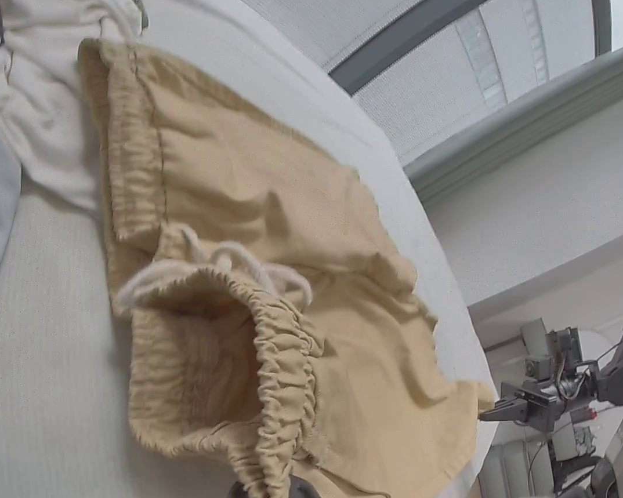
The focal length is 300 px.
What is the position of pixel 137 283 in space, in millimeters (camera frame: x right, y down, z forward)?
(-69, 12, 107)

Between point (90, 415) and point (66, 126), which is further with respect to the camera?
point (66, 126)

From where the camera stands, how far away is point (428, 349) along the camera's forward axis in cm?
39.3

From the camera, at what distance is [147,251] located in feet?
0.469

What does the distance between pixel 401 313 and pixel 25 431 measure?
1.201ft

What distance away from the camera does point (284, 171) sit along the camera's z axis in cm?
30.5

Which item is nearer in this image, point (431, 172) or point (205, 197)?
point (205, 197)

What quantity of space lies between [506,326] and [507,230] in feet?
2.763

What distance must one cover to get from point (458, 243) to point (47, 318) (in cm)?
216.1

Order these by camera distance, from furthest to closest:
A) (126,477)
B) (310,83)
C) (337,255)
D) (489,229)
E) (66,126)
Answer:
(489,229), (310,83), (337,255), (66,126), (126,477)

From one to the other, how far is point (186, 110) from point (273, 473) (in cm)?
21.1

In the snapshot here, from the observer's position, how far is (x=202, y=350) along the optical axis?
10.5 centimetres

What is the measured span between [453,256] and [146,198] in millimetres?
2087

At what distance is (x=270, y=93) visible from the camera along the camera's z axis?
1.493ft

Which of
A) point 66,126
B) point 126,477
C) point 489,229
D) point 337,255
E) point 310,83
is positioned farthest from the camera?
point 489,229

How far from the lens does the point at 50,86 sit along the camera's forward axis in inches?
4.97

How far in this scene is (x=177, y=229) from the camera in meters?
0.141

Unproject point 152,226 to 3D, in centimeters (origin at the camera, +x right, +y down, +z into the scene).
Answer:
(-8.0, -1.4, 14.1)

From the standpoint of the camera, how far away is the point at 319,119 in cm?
60.2

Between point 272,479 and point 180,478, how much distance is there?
0.253 ft

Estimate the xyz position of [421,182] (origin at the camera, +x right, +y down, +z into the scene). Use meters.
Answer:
(0.716, -0.446, 1.969)

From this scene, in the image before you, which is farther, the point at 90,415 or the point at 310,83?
the point at 310,83

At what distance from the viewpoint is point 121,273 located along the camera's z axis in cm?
13.1
